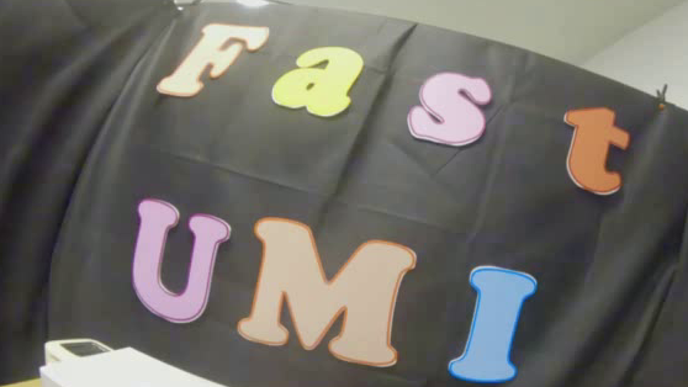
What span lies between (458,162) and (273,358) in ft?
2.29

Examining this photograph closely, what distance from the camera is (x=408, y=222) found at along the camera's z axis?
903 mm

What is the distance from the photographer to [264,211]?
93.4 cm

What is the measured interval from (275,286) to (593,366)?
2.716 ft

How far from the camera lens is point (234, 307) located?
0.89 m

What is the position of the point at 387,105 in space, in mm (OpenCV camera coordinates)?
(98, -252, 983)

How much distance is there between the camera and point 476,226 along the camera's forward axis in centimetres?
88.4

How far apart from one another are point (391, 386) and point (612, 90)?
3.569 feet

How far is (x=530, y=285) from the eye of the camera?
83.2 cm

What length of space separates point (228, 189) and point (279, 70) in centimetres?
35.6

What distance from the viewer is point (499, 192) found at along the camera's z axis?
0.89m

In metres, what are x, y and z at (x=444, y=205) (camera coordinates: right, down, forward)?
(0.235, 0.031, 0.905)

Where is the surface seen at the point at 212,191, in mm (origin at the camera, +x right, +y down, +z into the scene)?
(-332, -14, 944)

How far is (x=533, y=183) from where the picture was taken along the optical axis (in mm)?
886

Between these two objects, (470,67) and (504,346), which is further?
(470,67)

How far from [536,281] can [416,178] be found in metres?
0.41

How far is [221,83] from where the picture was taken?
990 mm

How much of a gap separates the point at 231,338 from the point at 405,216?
540 millimetres

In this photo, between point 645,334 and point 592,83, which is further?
point 592,83

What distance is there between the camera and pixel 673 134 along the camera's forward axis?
820 mm
